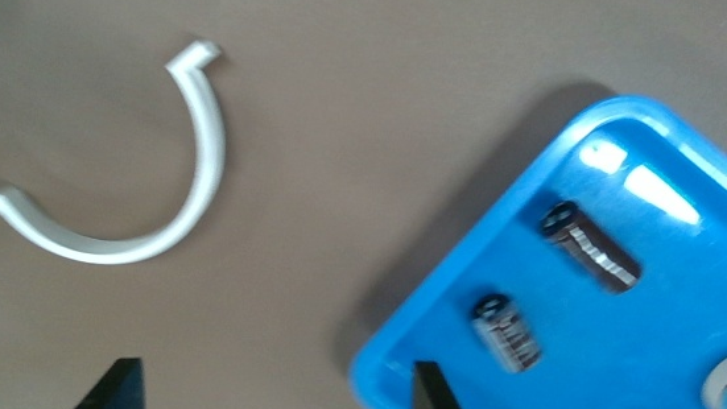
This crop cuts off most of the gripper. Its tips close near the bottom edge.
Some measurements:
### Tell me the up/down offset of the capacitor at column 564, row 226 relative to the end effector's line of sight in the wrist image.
1.3 inches up

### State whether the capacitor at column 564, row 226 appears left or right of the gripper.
right

